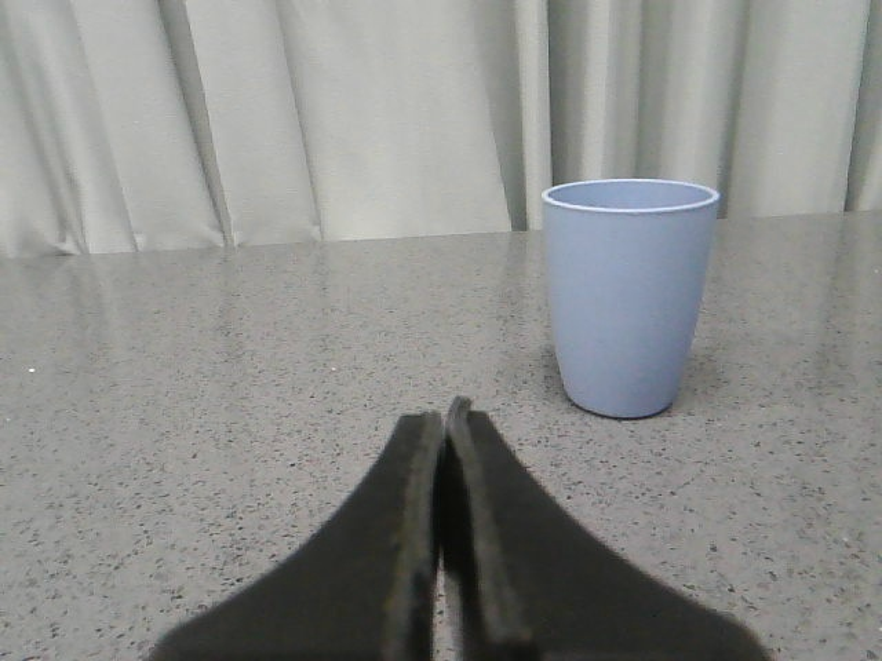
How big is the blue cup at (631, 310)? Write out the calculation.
True size ~ 12.1 cm
Opposite edges: (631, 179), (631, 417)
Size in pixels = 417 - 179 = 238 px
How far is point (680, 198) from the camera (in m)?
0.332
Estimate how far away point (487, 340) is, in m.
0.427
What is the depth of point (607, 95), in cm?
65.8
